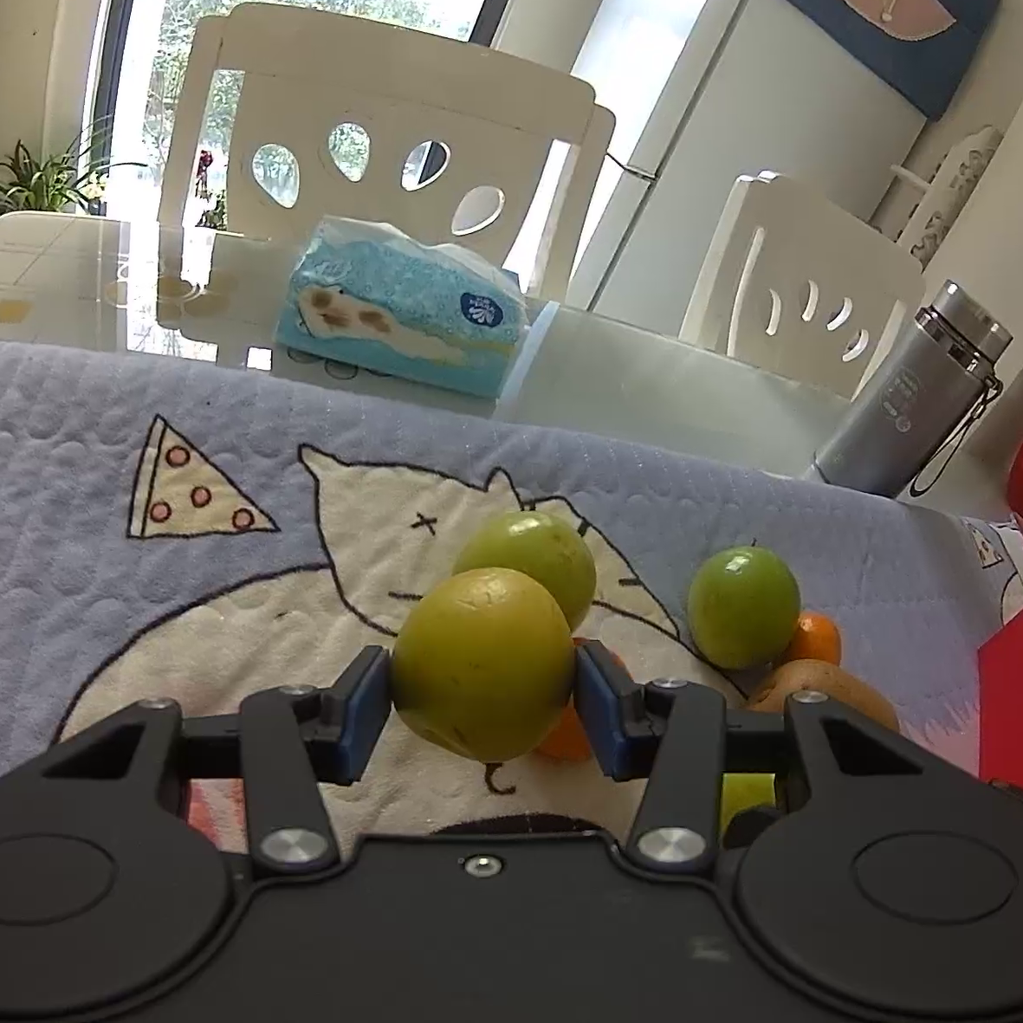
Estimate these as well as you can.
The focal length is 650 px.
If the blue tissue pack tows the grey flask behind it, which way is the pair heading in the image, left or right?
left
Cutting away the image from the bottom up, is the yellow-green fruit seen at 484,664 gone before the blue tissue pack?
yes
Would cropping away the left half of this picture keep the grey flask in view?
yes
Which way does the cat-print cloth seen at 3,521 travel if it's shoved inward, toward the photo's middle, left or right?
right
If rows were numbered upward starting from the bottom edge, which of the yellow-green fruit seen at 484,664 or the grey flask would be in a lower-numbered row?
the yellow-green fruit
